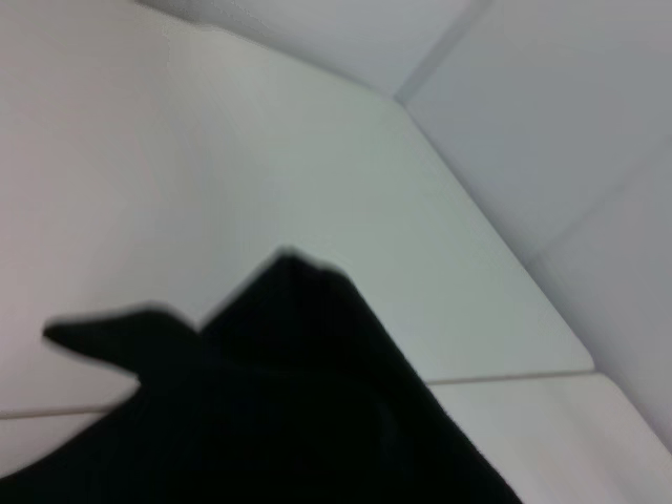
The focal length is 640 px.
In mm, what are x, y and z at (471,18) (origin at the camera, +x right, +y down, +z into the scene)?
(221, -368, 998)

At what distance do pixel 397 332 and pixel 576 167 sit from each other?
42.7 centimetres

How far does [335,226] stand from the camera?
27.14 inches

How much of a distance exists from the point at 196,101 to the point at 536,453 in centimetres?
49.9

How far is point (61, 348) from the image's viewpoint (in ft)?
1.280

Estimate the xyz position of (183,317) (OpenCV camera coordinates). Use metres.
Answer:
(-0.105, 0.045, 0.462)

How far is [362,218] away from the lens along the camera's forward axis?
29.11 inches

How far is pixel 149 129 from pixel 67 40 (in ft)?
0.423

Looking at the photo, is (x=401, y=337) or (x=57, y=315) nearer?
(x=57, y=315)

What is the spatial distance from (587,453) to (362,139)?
495mm

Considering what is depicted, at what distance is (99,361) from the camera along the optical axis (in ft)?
1.306

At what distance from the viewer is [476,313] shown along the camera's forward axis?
2.425 feet

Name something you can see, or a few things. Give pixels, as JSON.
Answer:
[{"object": "dark cloth", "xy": [295, 411]}]

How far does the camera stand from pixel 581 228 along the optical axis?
871 millimetres

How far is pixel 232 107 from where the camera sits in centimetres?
73.8

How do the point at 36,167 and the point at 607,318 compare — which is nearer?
the point at 36,167

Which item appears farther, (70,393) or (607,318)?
(607,318)

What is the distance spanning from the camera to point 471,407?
1.963ft
